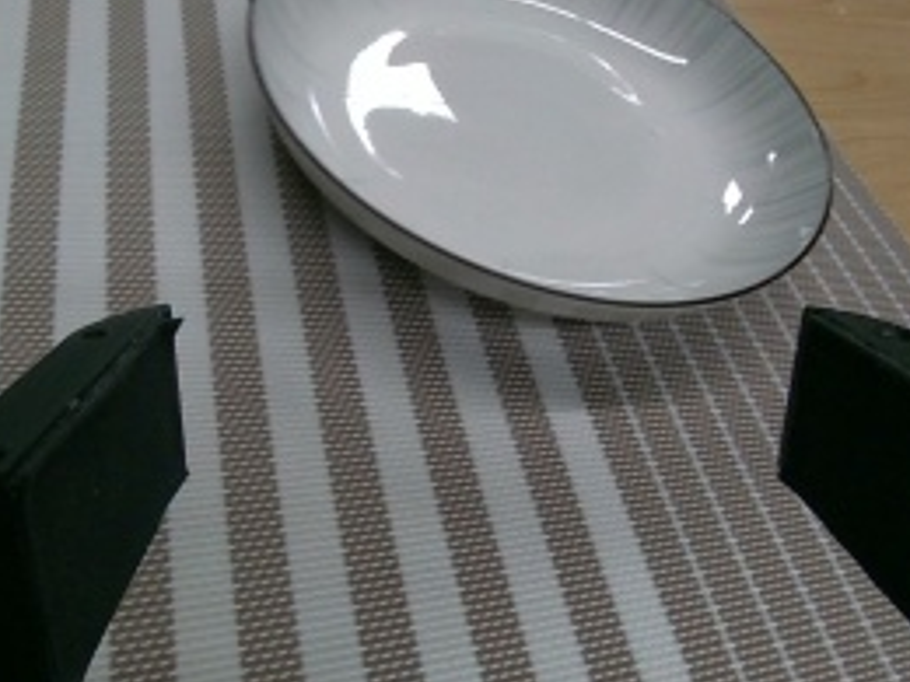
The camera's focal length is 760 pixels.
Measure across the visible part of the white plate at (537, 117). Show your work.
Actual size: about 16.9 cm
Opposite edges: (255, 10), (822, 223)
Size in pixels = sqrt((822 - 255)^2 + (223 - 10)^2) = 606 px
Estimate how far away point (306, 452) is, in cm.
16.9
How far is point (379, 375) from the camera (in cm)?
18.5
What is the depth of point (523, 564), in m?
0.165
